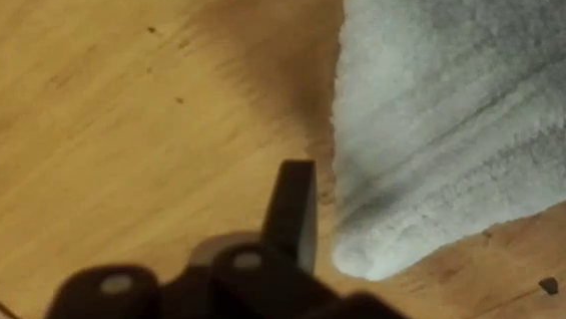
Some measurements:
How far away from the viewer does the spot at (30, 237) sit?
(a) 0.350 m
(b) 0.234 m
(b) 0.234 m
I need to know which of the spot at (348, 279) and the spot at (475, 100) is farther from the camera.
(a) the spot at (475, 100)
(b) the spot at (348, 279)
(b) the spot at (348, 279)
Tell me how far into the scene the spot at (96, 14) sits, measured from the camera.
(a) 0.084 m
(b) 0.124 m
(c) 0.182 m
(c) 0.182 m
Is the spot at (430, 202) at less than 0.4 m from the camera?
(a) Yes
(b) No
(a) Yes
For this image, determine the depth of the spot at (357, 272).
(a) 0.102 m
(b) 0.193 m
(b) 0.193 m
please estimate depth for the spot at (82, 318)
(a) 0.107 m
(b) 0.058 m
(a) 0.107 m
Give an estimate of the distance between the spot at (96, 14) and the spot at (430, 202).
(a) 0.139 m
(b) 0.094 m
(b) 0.094 m
